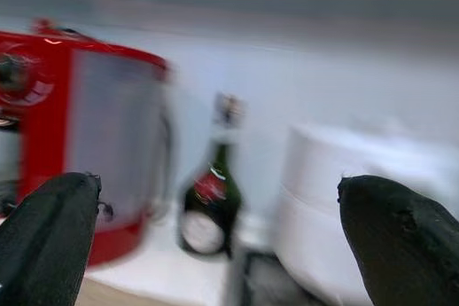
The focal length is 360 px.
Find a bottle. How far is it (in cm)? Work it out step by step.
Location: (213, 198)
Endpoints: (201, 254), (234, 97)
Size in the image = √((234 − 201)² + (254 − 97)²) = 160 px
True size ≈ 23.3 cm
Depth = focal length × true size / size in the image = 360 × 23.3 / 160 = 52.4 cm
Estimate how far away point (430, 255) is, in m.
0.07
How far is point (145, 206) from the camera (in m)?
0.51
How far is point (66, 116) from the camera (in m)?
0.42
